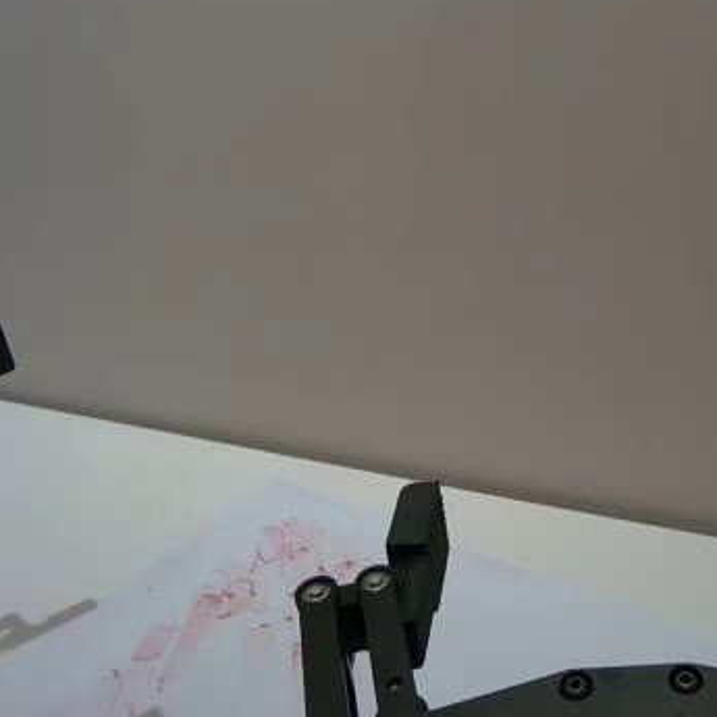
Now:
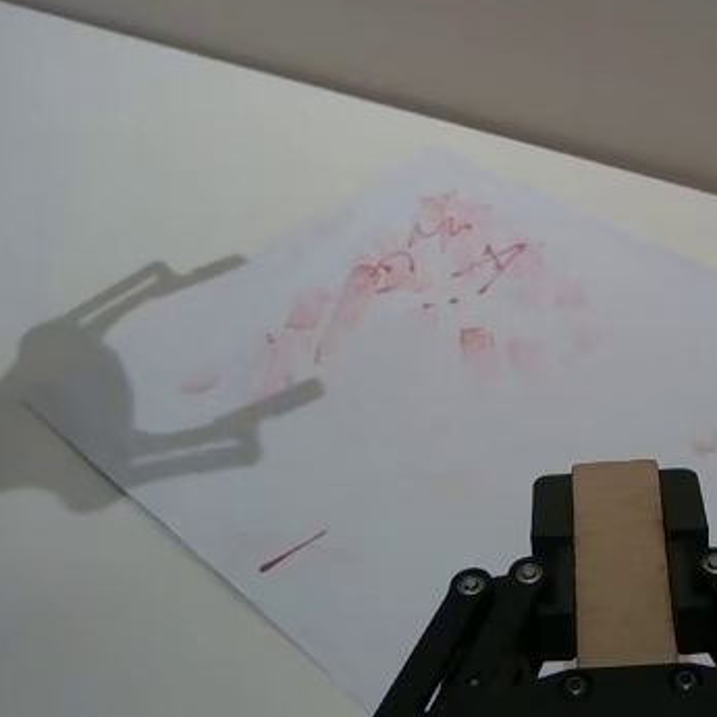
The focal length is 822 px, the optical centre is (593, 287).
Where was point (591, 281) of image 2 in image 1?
hidden
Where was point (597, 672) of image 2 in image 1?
on the gripper
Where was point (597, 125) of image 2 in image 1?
[417, 450]
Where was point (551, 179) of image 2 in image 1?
[379, 500]
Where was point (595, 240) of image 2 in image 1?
hidden
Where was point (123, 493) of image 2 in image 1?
out of view
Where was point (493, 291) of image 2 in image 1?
hidden
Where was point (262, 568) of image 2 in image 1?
out of view
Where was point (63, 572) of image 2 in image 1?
out of view
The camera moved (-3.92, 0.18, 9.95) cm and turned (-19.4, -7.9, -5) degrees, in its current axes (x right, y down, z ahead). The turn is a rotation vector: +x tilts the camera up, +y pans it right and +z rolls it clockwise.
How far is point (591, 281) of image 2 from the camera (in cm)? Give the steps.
Same point in image 1: hidden, so can't triangulate
Depth by eye ≈ 35.2 cm
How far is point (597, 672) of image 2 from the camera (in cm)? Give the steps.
Same point in image 1: it moves with the camera, so can't triangulate
Depth by eye ≈ 11.2 cm
